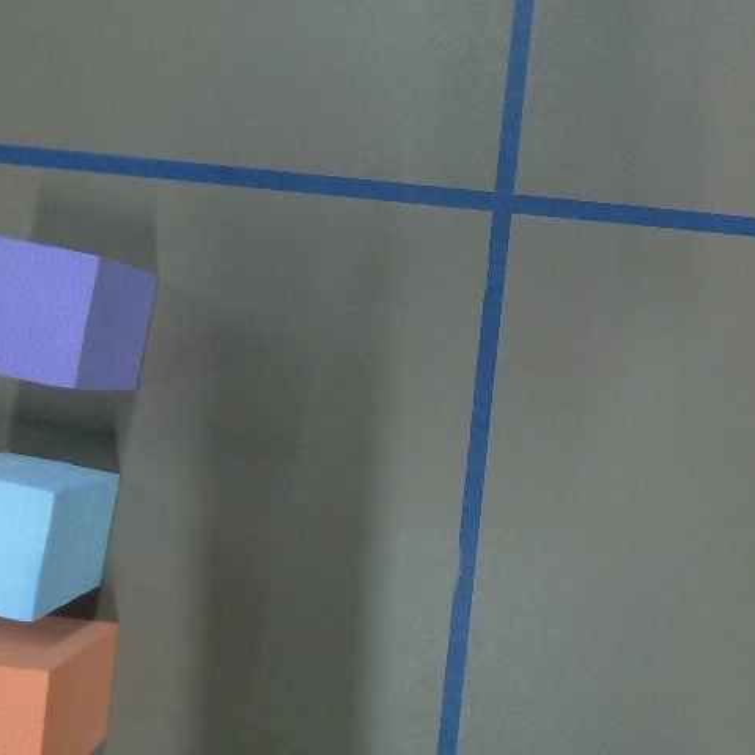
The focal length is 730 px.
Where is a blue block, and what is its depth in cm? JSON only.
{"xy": [40, 511], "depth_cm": 32.0}
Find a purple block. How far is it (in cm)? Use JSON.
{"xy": [57, 315], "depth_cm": 31.9}
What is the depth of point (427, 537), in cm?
37.8
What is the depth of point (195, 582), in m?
0.378
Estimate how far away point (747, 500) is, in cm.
37.8
